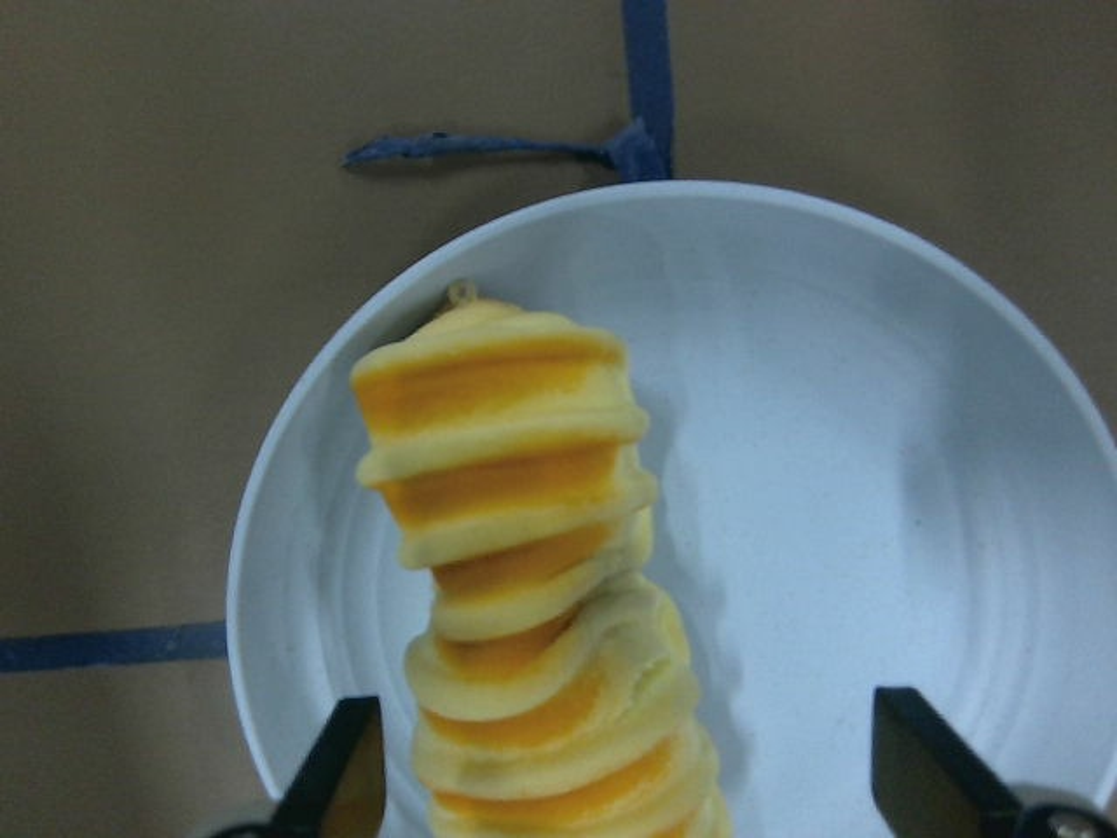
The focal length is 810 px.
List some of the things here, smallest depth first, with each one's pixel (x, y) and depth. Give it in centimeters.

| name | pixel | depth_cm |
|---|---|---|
| yellow spiral bread toy | [555, 690] | 15.9 |
| blue tape | [655, 28] | 18.2 |
| blue tape | [632, 152] | 18.5 |
| white bowl | [873, 468] | 19.3 |
| blue tape | [187, 641] | 21.7 |

